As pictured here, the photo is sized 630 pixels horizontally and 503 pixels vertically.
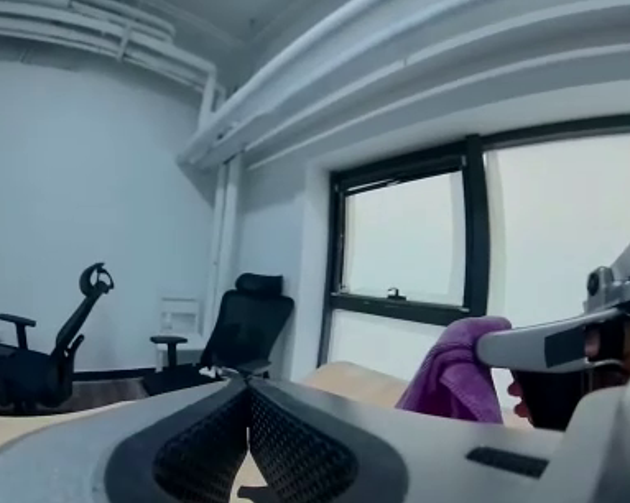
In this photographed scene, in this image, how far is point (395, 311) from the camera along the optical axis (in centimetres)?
141.2

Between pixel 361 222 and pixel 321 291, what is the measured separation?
1.683 ft

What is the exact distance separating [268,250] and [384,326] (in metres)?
0.899

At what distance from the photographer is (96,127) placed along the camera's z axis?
1.330 metres

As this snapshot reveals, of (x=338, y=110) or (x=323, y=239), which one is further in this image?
(x=323, y=239)

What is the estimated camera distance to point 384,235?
1557 mm

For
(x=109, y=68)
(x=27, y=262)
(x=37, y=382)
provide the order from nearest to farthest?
(x=37, y=382) → (x=27, y=262) → (x=109, y=68)

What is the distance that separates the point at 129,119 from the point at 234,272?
158.6 cm

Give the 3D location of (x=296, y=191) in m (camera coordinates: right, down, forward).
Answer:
(-0.109, -0.396, 1.637)

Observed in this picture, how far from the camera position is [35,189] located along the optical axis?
99.4cm

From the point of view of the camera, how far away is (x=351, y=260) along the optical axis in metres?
1.684

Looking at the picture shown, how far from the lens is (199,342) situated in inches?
66.55

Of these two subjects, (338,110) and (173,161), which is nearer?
(338,110)

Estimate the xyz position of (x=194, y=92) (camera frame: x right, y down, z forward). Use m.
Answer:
(-1.071, -1.581, 1.999)

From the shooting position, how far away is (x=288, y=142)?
5.637 ft

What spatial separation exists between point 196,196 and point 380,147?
5.109 ft

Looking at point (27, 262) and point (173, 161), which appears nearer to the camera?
point (27, 262)

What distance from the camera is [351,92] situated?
1253 millimetres

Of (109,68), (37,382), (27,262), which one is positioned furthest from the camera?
(109,68)

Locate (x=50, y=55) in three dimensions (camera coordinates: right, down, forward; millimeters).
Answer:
(-1953, -1677, 954)

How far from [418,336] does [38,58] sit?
10.938 feet

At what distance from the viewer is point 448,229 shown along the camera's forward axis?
51.92 inches

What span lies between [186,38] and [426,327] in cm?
288.8
